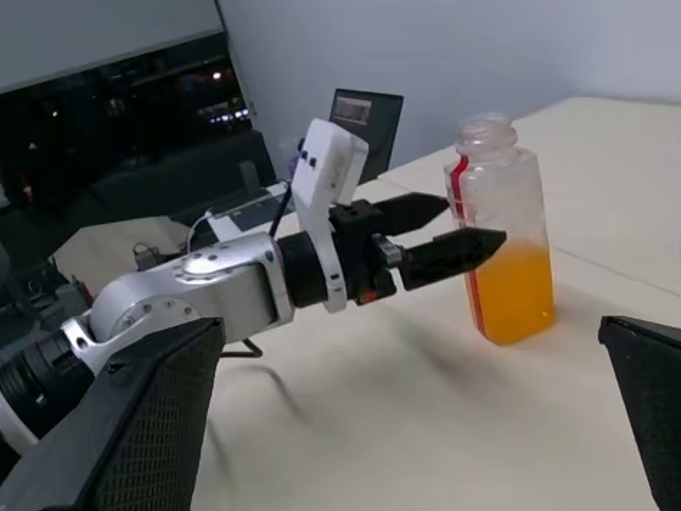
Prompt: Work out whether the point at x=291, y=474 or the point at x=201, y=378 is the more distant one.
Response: The point at x=291, y=474 is deeper.

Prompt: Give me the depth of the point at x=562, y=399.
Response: 13.3 inches.

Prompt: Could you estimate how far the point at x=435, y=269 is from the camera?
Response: I'd estimate 13.9 inches.

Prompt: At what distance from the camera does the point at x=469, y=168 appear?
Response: It's roughly 14.0 inches from the lens.

